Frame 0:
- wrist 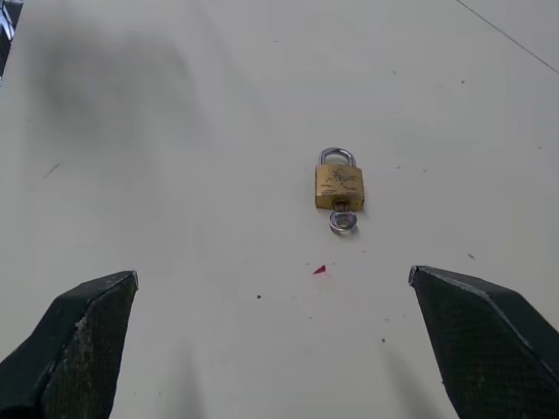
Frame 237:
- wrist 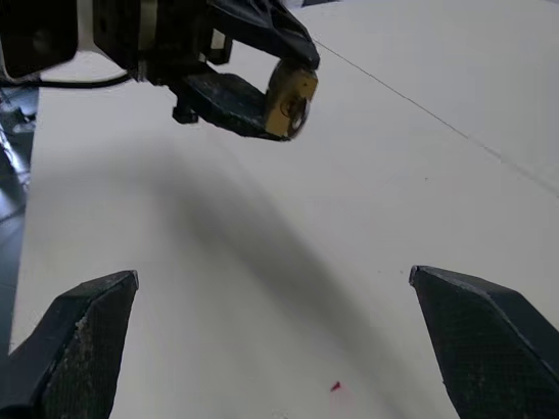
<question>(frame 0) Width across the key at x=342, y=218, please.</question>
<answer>It's about 0.012 m across.</answer>
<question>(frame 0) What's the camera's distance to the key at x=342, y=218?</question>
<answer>0.202 m, roughly.</answer>
